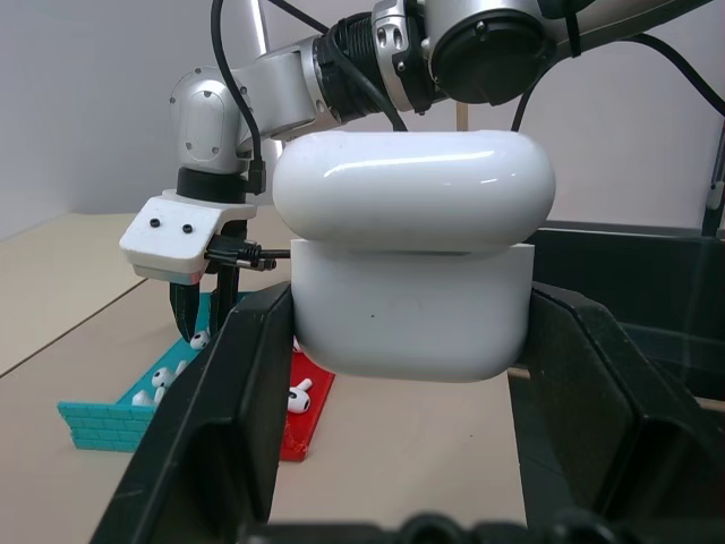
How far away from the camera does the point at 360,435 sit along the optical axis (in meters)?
0.249

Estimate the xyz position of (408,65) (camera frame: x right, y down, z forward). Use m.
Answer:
(0.027, -0.125, 0.264)

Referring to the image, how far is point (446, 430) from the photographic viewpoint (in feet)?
0.808

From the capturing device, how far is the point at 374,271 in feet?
0.291

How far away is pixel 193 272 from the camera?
26.2 centimetres

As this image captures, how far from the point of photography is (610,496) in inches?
2.55

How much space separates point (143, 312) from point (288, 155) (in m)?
0.405

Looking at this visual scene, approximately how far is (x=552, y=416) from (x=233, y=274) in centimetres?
26.1

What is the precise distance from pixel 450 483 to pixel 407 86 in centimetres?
22.5

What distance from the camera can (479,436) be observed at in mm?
240

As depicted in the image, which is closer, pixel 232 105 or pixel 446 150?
pixel 446 150

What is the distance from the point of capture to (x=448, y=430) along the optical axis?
24.6cm

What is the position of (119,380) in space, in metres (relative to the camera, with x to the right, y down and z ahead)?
(-0.177, 0.077, 0.322)

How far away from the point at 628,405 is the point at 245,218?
0.284 meters

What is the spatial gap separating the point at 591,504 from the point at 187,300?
0.294 m

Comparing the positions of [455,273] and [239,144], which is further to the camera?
[239,144]

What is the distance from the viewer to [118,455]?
0.253m

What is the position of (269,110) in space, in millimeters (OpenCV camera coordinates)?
(-62, -109, 293)

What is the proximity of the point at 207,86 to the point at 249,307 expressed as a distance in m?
0.253

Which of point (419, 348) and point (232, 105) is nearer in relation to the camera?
point (419, 348)

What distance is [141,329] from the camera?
396mm
